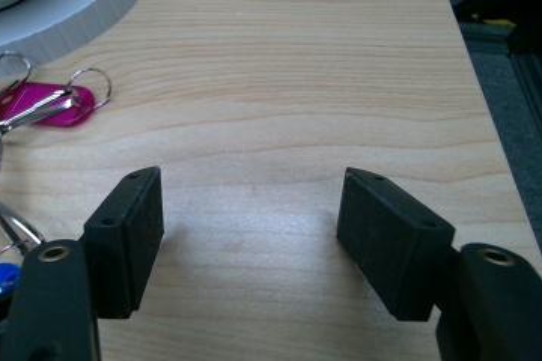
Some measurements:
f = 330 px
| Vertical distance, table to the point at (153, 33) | 0 mm |
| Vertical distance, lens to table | 104 mm |
